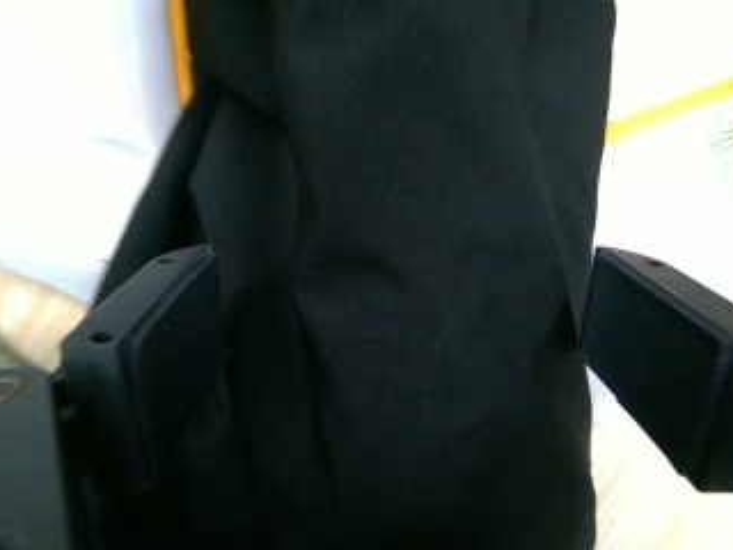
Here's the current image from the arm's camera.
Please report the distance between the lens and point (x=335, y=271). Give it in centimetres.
~9.8 cm.
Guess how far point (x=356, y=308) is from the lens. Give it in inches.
~3.9 in.
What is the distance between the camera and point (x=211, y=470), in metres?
~0.125 m.
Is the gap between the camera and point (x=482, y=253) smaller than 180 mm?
Yes.
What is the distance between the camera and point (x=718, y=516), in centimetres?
~14.4 cm.
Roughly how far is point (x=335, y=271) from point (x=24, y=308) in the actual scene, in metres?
~0.116 m.
